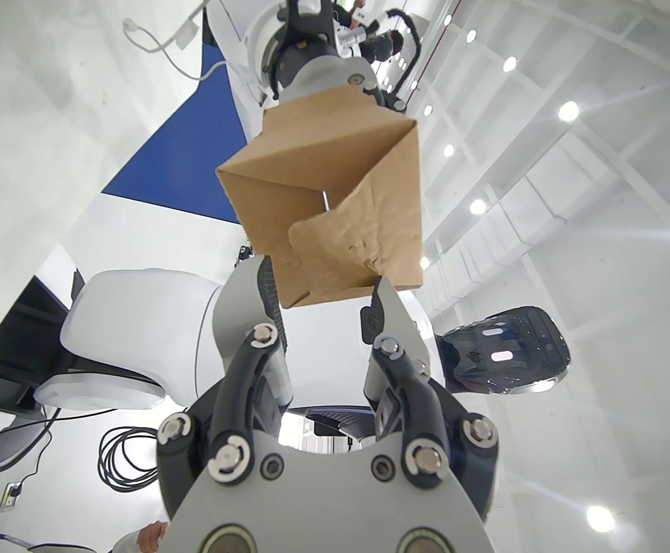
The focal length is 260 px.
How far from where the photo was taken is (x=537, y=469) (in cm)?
325.5

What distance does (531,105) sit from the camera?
422.7 centimetres

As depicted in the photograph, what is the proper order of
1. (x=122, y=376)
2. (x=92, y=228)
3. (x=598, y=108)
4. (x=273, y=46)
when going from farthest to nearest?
(x=598, y=108) > (x=92, y=228) > (x=122, y=376) > (x=273, y=46)

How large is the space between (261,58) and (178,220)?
2730 mm

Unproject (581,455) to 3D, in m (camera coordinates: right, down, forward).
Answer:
(2.976, 2.145, 2.887)

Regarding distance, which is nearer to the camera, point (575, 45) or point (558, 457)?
point (558, 457)

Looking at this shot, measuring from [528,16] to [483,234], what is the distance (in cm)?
391.7

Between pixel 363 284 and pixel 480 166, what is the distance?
233.69 inches

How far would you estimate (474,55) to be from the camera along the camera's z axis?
5410 millimetres

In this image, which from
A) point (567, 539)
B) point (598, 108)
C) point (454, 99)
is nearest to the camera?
point (567, 539)

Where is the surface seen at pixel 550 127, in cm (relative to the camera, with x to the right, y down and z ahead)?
(352.7, -244.2, 418.9)

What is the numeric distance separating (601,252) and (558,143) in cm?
186.7

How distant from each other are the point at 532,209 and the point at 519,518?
4496 millimetres

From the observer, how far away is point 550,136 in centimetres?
426.6

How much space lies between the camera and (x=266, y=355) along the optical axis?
0.085 meters

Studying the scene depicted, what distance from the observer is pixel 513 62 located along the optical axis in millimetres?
4544

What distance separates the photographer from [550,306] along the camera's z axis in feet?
12.143

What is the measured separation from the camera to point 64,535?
1246mm

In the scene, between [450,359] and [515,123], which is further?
[515,123]

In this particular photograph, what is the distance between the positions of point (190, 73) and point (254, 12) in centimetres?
41.7

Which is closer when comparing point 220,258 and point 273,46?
point 273,46

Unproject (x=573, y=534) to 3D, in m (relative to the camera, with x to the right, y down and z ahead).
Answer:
(2.840, 3.043, 2.638)

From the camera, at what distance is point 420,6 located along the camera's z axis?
5849 mm
